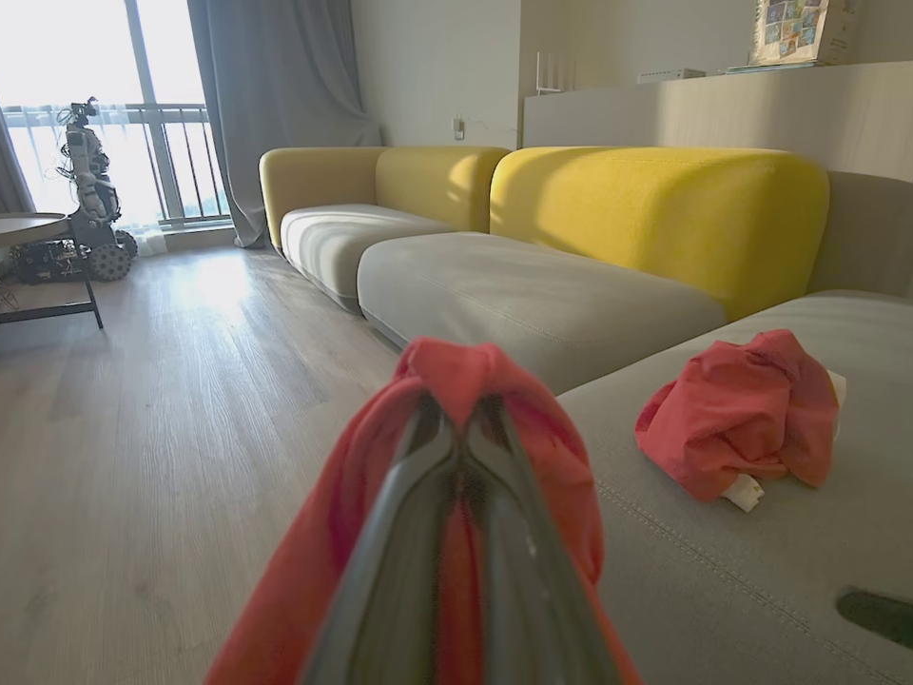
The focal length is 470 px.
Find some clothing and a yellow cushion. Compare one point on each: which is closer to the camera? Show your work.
Clothing: at (739, 420), depth ≈ 43.2 cm
Yellow cushion: at (697, 215), depth ≈ 115.3 cm
Compare the depths: 43.2 < 115.3
Answer: clothing
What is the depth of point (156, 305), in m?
2.16
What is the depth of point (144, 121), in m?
3.08
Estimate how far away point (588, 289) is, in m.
1.08
